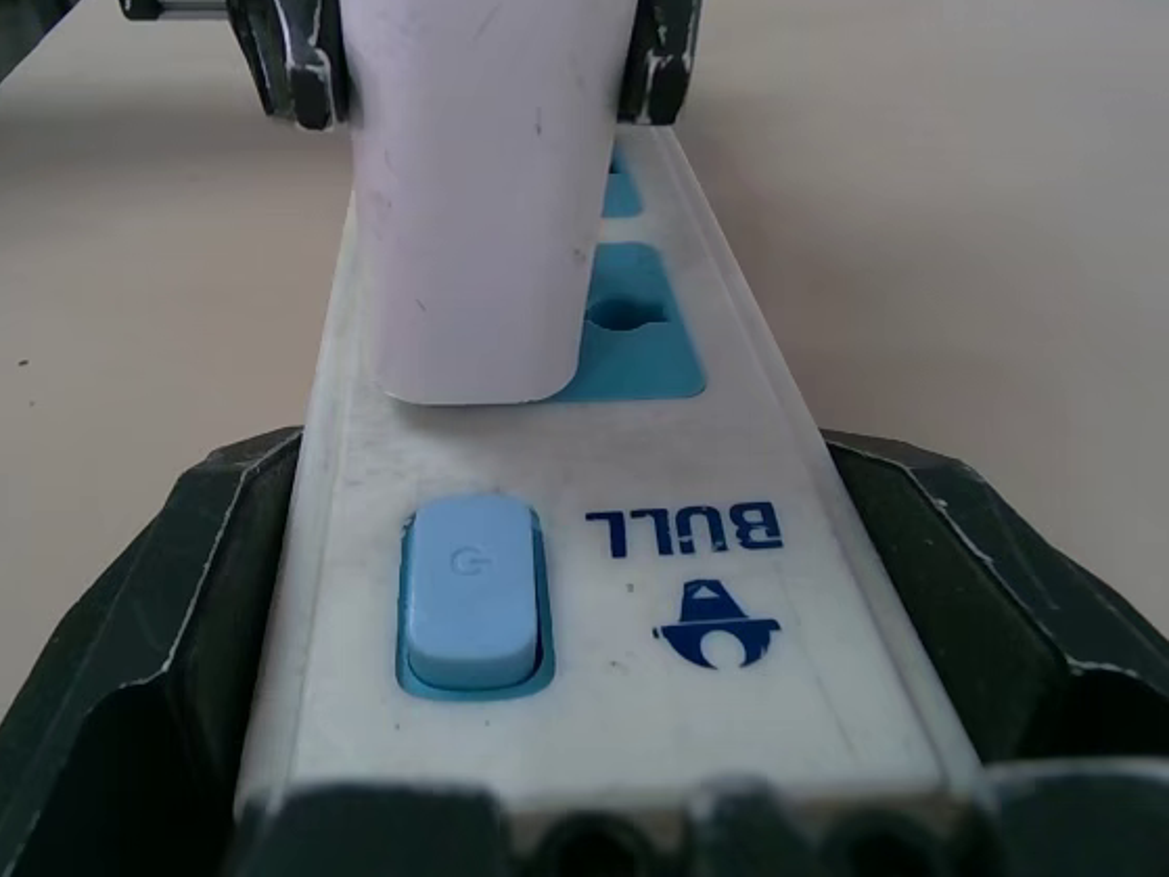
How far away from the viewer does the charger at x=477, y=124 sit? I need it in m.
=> 0.071
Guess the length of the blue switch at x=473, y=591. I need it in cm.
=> 1.7
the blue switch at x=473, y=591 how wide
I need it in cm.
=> 1.1
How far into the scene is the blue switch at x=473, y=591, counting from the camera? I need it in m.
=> 0.070
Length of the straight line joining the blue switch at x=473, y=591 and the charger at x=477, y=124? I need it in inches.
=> 1.6
